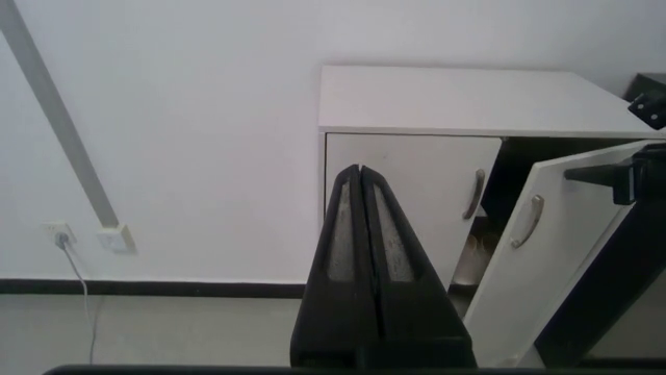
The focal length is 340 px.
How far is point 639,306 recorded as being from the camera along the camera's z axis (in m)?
0.633

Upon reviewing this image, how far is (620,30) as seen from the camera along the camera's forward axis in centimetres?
59.1

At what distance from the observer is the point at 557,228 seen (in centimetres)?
47.2

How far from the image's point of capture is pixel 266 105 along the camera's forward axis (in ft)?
2.154

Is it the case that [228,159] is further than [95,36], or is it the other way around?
[228,159]

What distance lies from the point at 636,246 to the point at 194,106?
0.865 meters

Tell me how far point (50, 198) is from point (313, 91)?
0.673 metres

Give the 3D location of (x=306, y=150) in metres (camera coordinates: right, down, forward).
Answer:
(-0.053, -0.088, 0.716)

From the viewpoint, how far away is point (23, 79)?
0.620m

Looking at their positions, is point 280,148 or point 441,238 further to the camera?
point 280,148

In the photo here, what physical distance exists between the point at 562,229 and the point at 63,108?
895 millimetres

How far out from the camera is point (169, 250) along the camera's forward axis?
888 mm

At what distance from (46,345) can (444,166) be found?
43.48 inches

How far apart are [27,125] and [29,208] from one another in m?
0.242

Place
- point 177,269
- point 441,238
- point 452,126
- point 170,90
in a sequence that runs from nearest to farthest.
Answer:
1. point 452,126
2. point 441,238
3. point 170,90
4. point 177,269

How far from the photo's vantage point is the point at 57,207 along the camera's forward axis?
0.803 metres

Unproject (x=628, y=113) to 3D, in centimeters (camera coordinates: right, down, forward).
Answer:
(41.3, -11.0, 46.7)

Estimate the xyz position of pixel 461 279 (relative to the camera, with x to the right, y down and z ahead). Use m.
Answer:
(0.261, 0.176, 0.681)

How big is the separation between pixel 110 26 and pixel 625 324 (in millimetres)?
1114

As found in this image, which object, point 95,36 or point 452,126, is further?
point 95,36

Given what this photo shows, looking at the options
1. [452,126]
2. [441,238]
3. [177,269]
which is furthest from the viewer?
[177,269]

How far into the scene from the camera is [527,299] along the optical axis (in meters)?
0.587

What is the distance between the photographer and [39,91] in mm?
621
